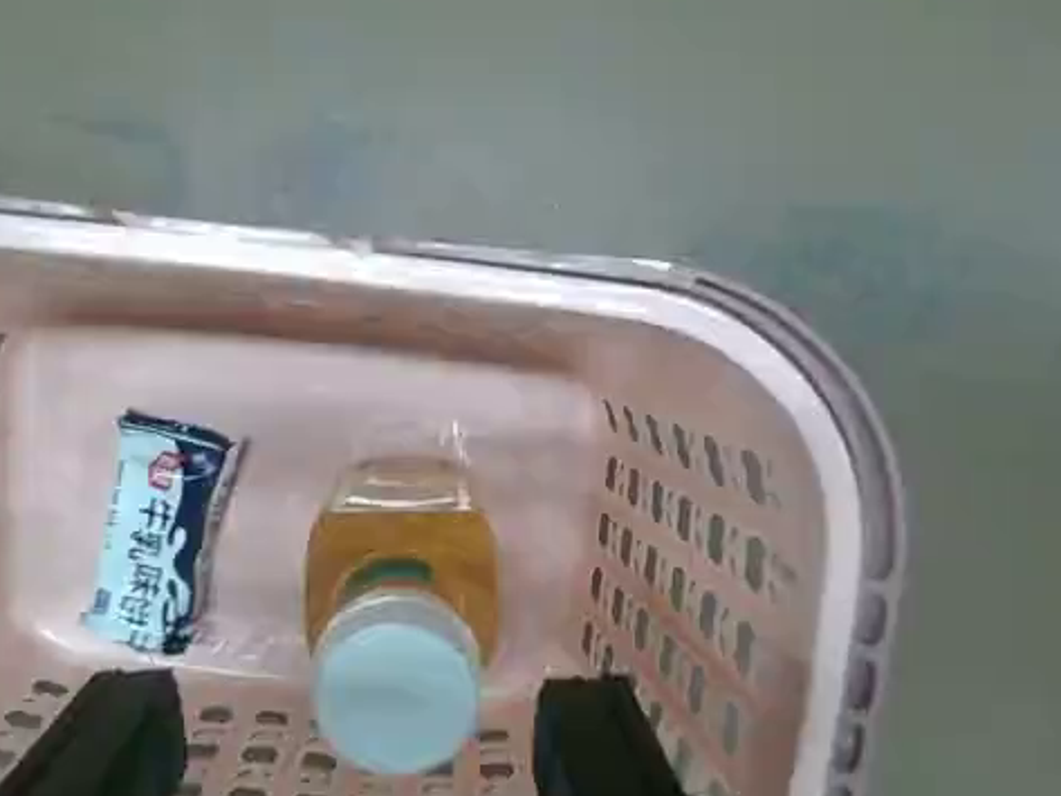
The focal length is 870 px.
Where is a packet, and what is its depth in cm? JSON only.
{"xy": [155, 559], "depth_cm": 33.4}
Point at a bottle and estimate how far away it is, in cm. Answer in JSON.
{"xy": [395, 577], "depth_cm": 22.4}
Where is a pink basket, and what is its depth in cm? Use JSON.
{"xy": [806, 395], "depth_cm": 17.9}
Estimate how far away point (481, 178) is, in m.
0.342
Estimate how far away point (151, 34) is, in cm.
33.5
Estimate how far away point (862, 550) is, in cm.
18.5
